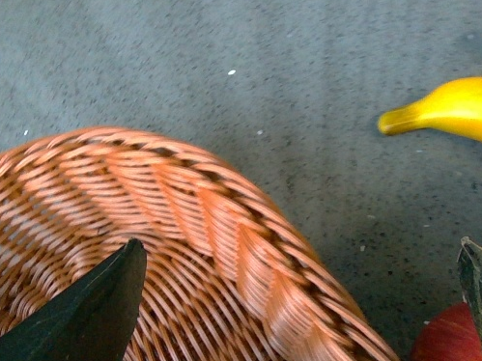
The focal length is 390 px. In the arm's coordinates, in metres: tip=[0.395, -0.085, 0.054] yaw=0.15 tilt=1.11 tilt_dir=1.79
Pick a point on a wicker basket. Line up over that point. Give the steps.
Wicker basket: at (245, 317)
Where the gripper would land: (302, 304)
Error right in the image ≈ -0.031 m
Error up in the image ≈ 0.009 m (as if seen from straight overhead; perspective puts the point's pixel below the landing spot)
Image right, in the arm's axes = (cos(yaw), sin(yaw)) = (cos(0.15), sin(0.15)) = (0.989, 0.149)
Image up, in the arm's axes = (-sin(yaw), cos(yaw)) = (-0.149, 0.989)
Move = error right * image right + error up * image up = -0.031 * (0.989, 0.149) + 0.009 * (-0.149, 0.989) = (-0.032, 0.004) m
Goal = tip + move = (0.395, -0.085) + (-0.032, 0.004) = (0.363, -0.081) m
Distance to move = sqrt((-0.032)^2 + 0.004^2) = 0.032 m
Already lined up (within 0.02 m)? 0.032 >= 0.02, so no
